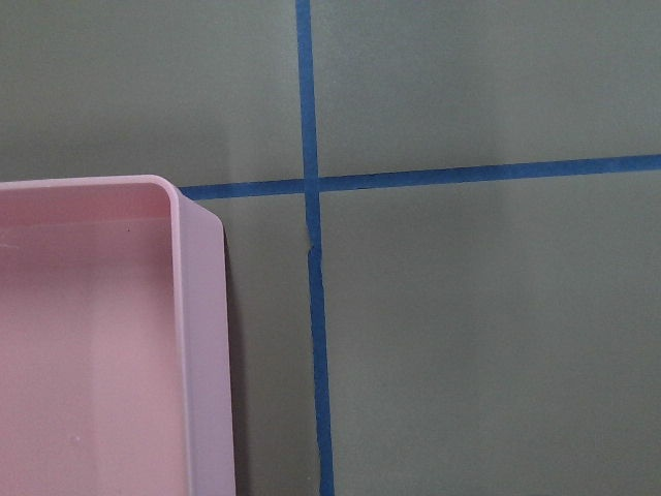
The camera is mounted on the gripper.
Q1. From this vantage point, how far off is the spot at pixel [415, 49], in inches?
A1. About 13in.

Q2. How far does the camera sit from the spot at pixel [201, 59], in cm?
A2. About 34cm.

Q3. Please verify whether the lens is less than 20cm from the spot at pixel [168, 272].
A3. No.

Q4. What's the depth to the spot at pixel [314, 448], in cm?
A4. About 33cm.

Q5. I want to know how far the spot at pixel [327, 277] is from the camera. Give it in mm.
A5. About 336mm.

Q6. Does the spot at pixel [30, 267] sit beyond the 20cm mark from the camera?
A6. Yes.

